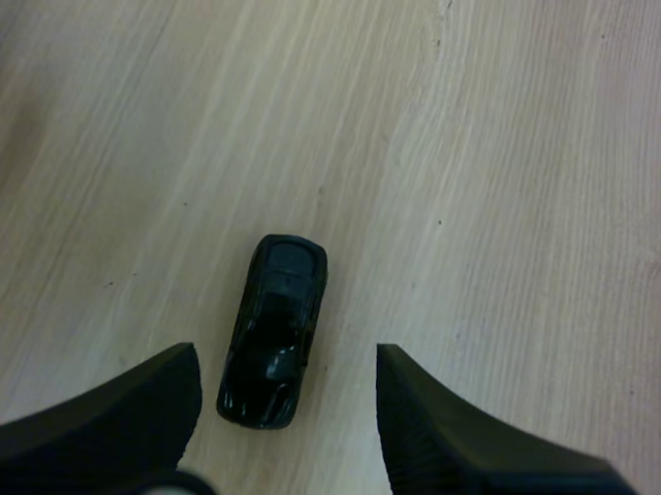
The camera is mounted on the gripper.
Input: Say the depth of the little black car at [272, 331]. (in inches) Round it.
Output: About 5 in from the camera.
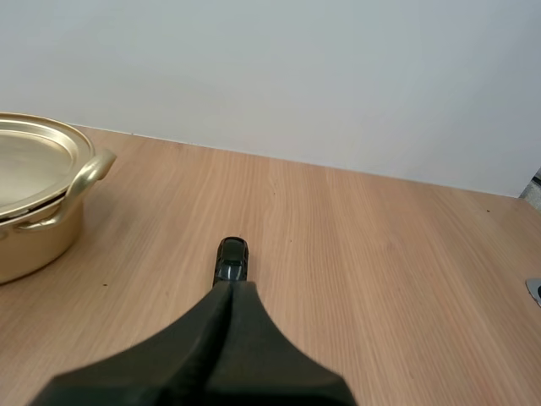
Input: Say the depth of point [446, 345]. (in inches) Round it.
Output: About 10 in from the camera.
